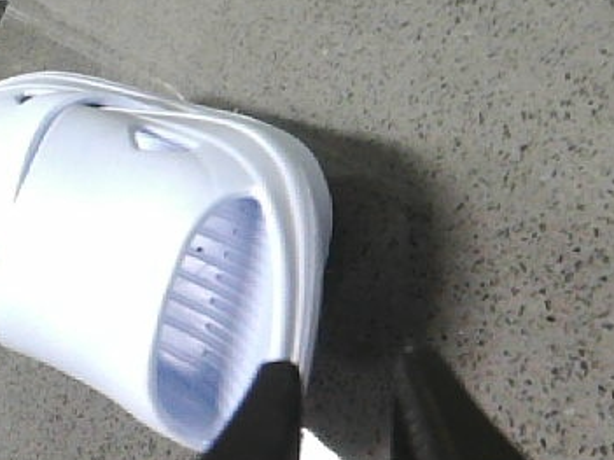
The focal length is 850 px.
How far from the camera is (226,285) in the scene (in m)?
0.273

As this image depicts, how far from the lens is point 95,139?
30.6cm

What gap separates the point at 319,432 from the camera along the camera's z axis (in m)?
0.299

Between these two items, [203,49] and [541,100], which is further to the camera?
[203,49]

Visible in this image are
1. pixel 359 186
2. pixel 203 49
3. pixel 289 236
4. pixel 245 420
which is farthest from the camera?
pixel 203 49

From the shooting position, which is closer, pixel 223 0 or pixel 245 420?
pixel 245 420

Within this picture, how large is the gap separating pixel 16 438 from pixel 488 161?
330mm

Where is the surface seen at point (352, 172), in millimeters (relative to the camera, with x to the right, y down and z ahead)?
(18, -23, 336)

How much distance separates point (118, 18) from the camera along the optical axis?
24.19 inches

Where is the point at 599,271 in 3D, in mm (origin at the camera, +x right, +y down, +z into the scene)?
(80, 12, 233)

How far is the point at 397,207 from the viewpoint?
1.008ft

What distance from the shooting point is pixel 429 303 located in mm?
279

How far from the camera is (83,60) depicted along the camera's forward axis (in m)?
0.638

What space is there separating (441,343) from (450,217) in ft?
0.141

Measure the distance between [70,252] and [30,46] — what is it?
532 mm

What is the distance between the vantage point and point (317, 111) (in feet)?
1.216

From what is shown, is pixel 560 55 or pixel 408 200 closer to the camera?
pixel 560 55

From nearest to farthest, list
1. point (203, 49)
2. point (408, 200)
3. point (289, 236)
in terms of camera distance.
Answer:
1. point (289, 236)
2. point (408, 200)
3. point (203, 49)

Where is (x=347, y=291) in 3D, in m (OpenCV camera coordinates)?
(0.015, 0.022, 0.313)

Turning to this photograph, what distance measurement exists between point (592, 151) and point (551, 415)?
3.05 inches

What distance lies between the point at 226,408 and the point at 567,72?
0.150 meters

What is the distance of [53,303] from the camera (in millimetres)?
291

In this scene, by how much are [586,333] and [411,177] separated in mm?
97
